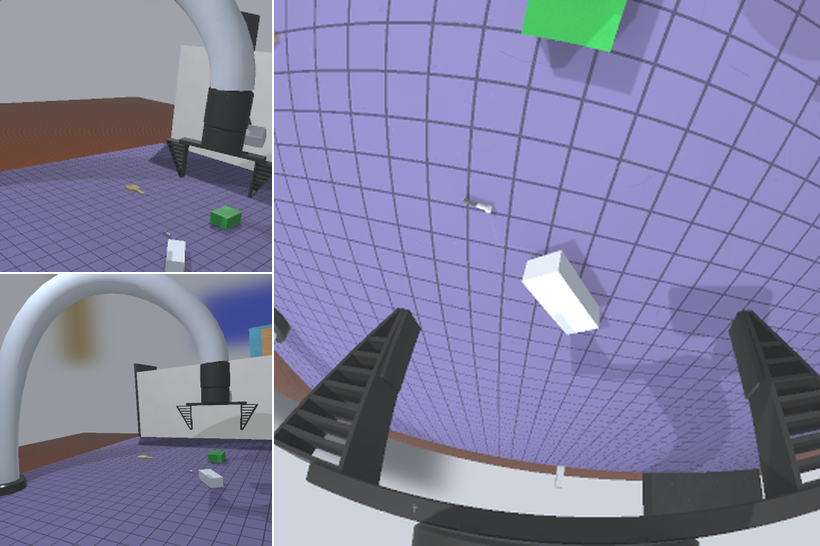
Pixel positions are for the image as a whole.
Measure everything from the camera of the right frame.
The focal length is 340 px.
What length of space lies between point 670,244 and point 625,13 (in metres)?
0.131

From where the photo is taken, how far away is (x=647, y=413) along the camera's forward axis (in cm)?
38.3

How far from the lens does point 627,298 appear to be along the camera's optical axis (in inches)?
9.05

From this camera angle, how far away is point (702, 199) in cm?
16.4

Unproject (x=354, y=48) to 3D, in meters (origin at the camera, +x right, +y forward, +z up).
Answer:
(-0.104, 0.128, 0.111)

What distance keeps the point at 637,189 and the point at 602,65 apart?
6.7cm

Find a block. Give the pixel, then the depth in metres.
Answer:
(561,293), 0.208 metres

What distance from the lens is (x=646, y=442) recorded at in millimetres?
479

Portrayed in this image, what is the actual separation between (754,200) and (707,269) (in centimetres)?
5.7

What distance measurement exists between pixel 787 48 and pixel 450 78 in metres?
0.154

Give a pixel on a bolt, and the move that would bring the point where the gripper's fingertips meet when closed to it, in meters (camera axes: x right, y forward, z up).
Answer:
(478,205), offset (-0.046, 0.085, 0.053)

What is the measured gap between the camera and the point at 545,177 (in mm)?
172

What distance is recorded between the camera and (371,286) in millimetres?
266

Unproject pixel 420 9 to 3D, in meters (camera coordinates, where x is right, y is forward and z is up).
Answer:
(-0.063, 0.114, 0.116)

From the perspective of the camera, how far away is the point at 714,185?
15.7 centimetres

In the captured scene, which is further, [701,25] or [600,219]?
[600,219]

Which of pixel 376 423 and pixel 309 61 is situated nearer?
pixel 376 423

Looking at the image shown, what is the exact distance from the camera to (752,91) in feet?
0.383

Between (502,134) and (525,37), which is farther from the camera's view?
(502,134)
